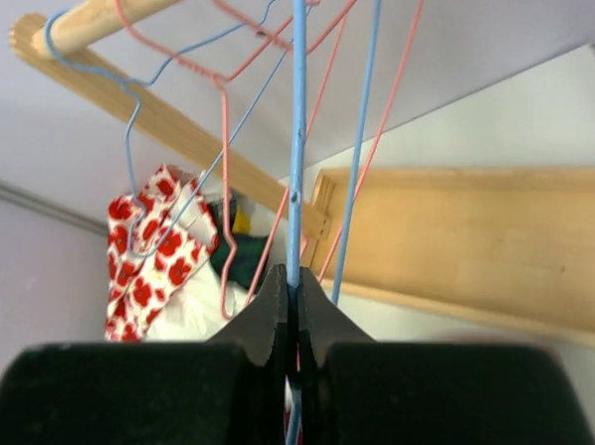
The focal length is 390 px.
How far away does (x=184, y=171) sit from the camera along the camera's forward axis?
2.855 ft

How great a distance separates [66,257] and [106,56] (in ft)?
1.856

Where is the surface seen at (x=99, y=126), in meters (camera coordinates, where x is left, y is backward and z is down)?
(0.376, -0.737, -0.183)

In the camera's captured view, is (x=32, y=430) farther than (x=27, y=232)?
No

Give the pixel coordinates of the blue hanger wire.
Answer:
[297, 180]

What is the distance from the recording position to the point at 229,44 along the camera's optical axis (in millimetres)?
604

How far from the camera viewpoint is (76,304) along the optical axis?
0.938 m

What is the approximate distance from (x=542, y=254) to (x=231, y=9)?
0.573m

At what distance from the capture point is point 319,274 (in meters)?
0.753

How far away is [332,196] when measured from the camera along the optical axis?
0.818 m

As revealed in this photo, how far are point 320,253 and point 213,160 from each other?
12.67 inches

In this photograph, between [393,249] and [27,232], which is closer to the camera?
[393,249]

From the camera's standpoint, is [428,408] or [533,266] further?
[533,266]

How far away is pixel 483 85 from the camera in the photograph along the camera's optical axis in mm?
721

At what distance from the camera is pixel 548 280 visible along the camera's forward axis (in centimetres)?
54.6

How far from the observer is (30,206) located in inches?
35.92

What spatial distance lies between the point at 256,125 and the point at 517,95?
48.0 centimetres

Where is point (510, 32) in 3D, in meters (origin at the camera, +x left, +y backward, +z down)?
(-0.344, -0.623, -0.308)
